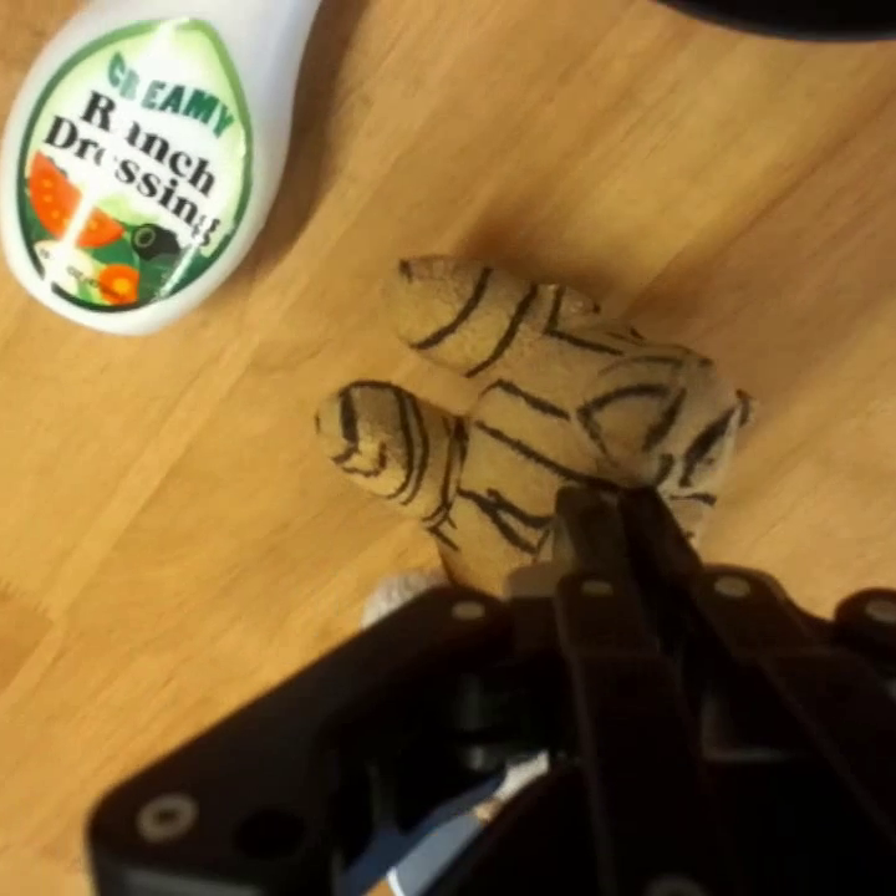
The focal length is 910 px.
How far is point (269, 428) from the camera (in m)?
0.290
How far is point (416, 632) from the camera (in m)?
0.115
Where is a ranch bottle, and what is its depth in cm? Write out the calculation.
Pixel: (153, 110)
Edge pixels: (8, 122), (279, 180)
Span in pixels = sqrt((279 - 8)^2 + (180 - 122)^2) = 277 px
Physical span: about 6.3 cm
Distance from the camera = focal length * physical span / span in pixels = 910 * 6.3 / 277 = 20.7 cm
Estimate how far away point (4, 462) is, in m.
0.303
